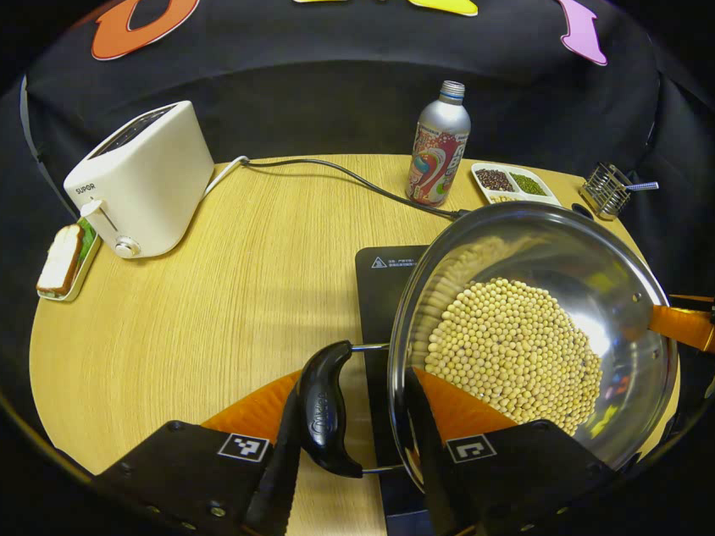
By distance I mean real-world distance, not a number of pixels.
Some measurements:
<question>How far is the spot at (x=355, y=118) to the spot at (x=357, y=75)?</question>
<answer>10.0 cm</answer>
<question>Looking at this photo, is the spot at (x=388, y=307) farther from the camera than the spot at (x=457, y=80)?</question>
<answer>No</answer>
<question>Nearer to camera: the spot at (x=198, y=146), or the spot at (x=357, y=75)?</question>
<answer>The spot at (x=198, y=146)</answer>
